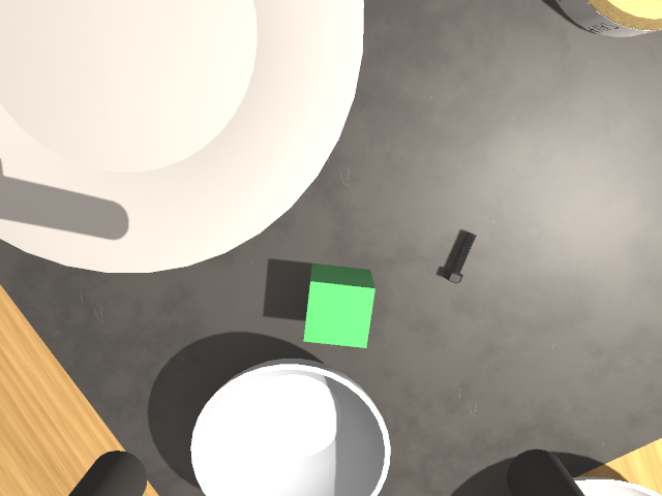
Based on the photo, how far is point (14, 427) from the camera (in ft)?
1.088

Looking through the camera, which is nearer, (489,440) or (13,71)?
(13,71)

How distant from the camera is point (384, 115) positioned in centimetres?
28.6

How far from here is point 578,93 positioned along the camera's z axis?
28.3 centimetres

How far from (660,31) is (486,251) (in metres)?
0.141

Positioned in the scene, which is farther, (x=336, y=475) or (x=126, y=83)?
(x=336, y=475)

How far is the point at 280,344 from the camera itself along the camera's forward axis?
12.52 inches

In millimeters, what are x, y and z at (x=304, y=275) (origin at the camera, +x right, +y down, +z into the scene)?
(-15, 16, 307)

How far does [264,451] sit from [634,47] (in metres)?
0.304

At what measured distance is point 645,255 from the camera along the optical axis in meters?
0.306

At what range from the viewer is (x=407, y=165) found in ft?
0.959

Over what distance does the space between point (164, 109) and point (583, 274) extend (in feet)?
0.810

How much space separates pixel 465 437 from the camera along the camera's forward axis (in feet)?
1.097

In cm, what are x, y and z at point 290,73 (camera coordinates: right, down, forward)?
(-2.0, -8.7, 27.0)

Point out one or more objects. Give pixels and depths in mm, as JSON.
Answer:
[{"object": "cube", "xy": [339, 306], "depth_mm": 277}, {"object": "plate", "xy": [166, 122], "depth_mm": 282}, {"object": "bolt", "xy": [459, 259], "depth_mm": 299}, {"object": "bowl", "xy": [291, 434], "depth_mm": 328}]

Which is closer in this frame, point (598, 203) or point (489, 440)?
point (598, 203)

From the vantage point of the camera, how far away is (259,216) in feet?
0.932

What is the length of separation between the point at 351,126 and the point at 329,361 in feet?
0.446
